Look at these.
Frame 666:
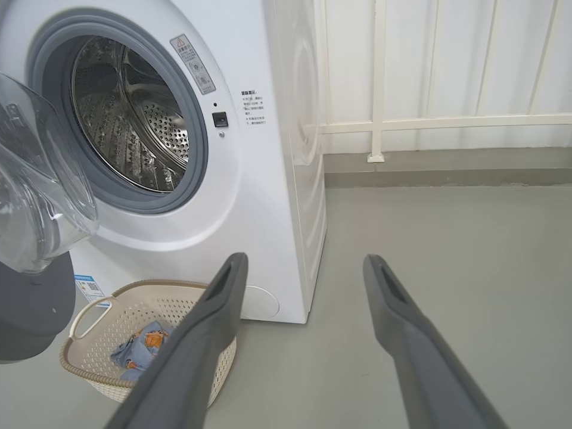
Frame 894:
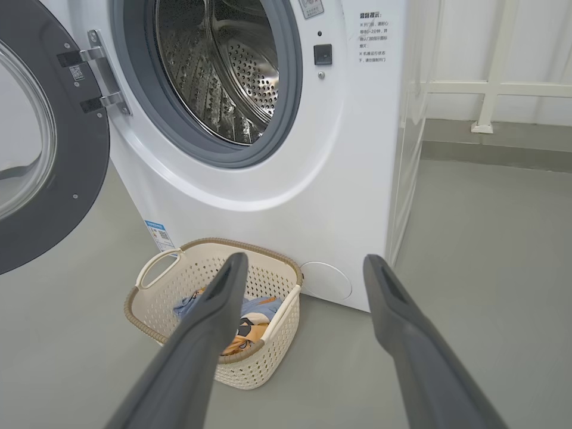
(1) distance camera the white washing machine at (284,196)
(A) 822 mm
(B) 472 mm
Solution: B
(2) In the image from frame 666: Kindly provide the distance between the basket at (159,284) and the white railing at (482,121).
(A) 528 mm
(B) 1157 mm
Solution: B
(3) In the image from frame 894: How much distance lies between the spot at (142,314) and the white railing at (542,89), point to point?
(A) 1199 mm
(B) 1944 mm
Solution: A
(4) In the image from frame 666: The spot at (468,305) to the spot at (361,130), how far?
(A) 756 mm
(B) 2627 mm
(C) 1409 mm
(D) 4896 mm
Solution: A
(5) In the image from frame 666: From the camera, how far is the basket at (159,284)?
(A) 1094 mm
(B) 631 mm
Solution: B
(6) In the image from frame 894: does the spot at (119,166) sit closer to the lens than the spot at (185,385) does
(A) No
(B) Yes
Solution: A
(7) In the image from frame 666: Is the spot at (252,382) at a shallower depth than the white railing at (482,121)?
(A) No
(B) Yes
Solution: B
